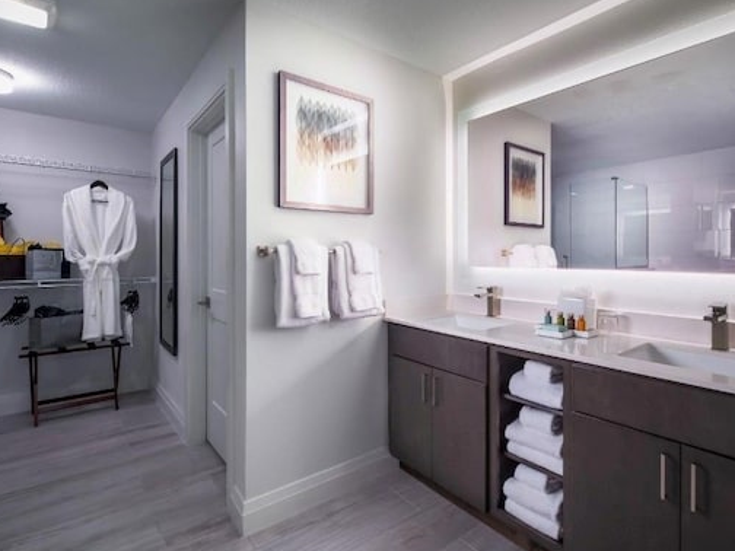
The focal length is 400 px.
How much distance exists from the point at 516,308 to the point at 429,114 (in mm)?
1318

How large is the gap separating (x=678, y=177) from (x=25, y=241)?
14.3 feet

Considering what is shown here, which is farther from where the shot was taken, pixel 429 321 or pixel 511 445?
pixel 429 321

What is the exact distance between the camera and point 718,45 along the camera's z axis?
1478mm

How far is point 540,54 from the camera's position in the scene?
2044mm

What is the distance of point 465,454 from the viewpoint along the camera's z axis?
6.21 feet

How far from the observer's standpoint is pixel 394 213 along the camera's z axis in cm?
234

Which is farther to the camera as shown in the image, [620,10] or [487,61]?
[487,61]

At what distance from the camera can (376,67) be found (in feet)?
7.29

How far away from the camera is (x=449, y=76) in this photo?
2.54 m

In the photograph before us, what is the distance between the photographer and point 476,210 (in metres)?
2.47

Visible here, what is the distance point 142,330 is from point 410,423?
9.11ft

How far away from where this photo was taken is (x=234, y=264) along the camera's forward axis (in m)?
1.98

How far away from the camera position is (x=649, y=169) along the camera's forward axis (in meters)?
1.69

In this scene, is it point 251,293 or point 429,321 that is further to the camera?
point 429,321

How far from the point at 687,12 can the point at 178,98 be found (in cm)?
299

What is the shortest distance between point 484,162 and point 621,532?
189 centimetres

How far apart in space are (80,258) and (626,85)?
371cm

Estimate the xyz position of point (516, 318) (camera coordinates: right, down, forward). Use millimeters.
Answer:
(855, 239, 2248)

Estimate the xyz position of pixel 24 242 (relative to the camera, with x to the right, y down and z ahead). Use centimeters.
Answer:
(-261, -26, 319)

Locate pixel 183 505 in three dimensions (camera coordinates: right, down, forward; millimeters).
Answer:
(-916, 1143, 2127)
